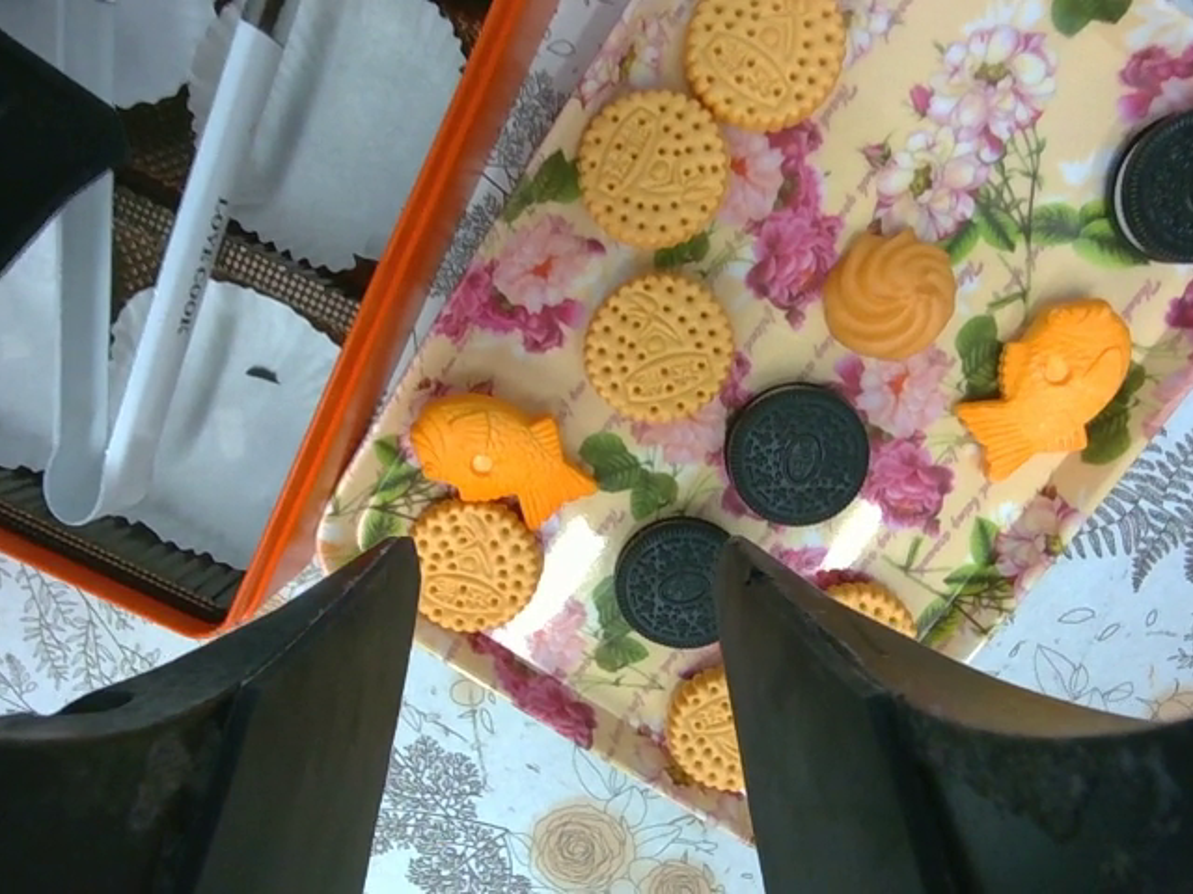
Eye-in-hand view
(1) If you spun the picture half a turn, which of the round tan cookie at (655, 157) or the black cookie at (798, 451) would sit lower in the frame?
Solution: the round tan cookie
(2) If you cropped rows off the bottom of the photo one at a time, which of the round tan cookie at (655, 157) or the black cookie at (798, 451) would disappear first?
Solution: the black cookie
